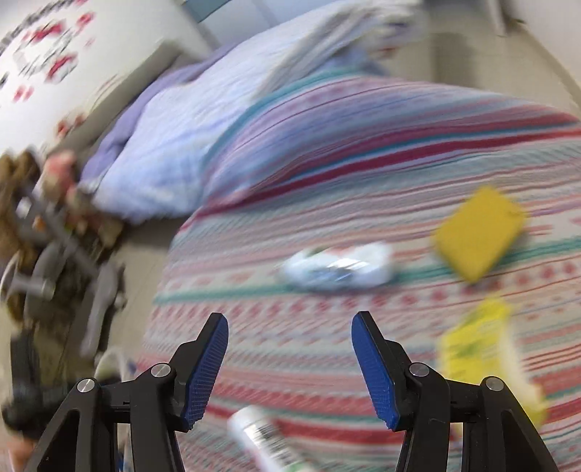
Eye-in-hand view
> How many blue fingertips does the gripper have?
The gripper has two blue fingertips.
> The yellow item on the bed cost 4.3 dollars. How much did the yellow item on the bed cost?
It cost 4.3 dollars.
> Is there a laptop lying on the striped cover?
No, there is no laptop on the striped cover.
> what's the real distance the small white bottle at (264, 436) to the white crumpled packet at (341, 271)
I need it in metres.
I get 0.172 m.
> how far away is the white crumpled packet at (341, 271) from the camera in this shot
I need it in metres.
0.216 m from the camera.
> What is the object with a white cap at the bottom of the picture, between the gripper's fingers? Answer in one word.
Bottle
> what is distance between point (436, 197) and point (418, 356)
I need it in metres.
About 0.174 m.
